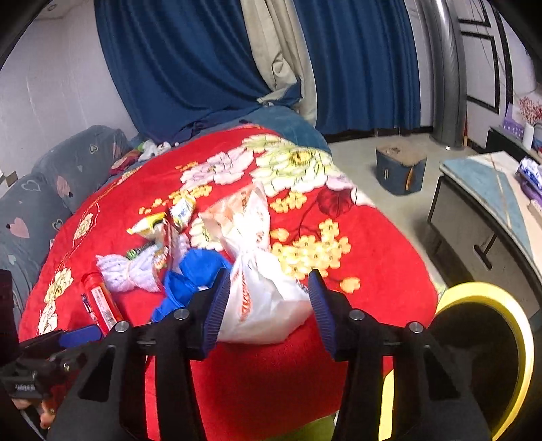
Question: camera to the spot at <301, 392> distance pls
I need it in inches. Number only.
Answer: 4

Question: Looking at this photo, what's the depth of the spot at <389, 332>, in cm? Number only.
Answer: 7

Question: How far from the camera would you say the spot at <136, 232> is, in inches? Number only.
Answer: 9

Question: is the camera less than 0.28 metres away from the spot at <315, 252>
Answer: yes

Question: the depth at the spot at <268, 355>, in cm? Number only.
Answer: 13

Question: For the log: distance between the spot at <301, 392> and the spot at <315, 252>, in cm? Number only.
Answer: 13

